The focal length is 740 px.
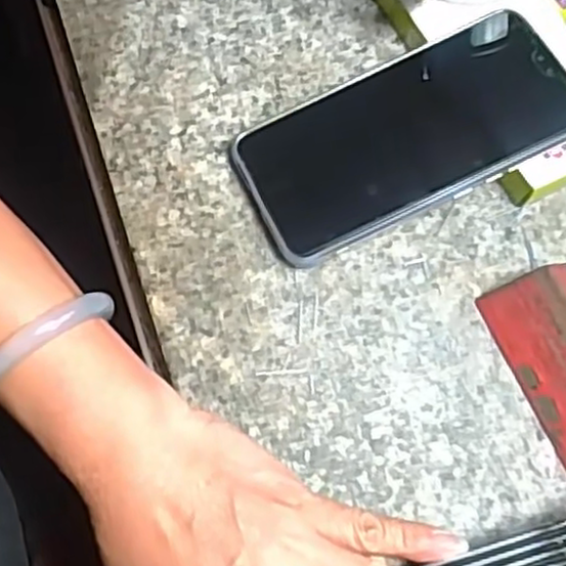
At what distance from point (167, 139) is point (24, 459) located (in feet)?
0.736

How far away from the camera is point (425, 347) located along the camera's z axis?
352 mm

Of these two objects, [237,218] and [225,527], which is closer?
[225,527]

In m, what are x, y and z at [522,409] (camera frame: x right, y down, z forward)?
(0.103, 0.054, 0.349)

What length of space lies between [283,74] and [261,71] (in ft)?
0.038

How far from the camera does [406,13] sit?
38.7cm

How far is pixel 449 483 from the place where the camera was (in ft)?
1.102

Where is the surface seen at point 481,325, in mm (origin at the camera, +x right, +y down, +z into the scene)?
(90, 18, 358)

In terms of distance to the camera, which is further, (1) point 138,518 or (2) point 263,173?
(2) point 263,173

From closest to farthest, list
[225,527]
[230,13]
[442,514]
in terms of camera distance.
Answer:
[225,527], [442,514], [230,13]

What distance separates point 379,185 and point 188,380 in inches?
4.92

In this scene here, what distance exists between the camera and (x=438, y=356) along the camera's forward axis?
0.351m

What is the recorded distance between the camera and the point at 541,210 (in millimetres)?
379

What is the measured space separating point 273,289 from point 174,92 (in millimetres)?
117

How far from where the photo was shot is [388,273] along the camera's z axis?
36.0 centimetres

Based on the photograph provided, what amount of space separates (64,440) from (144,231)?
10.8 centimetres

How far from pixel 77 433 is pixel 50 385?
21 mm

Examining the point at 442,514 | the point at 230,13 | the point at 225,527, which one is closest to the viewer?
the point at 225,527

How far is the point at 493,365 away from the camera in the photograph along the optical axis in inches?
13.89

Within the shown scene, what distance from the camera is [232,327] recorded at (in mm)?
343

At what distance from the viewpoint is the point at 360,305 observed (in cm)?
35.4

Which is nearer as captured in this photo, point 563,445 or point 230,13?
point 563,445

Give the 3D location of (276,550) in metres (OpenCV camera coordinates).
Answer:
(-0.003, 0.097, 0.284)
